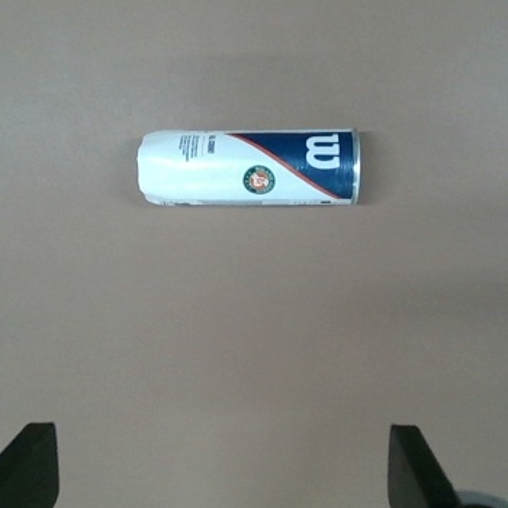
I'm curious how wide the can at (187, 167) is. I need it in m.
0.069 metres
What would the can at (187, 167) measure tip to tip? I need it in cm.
20.8 centimetres
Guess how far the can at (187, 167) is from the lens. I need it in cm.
53.1 centimetres
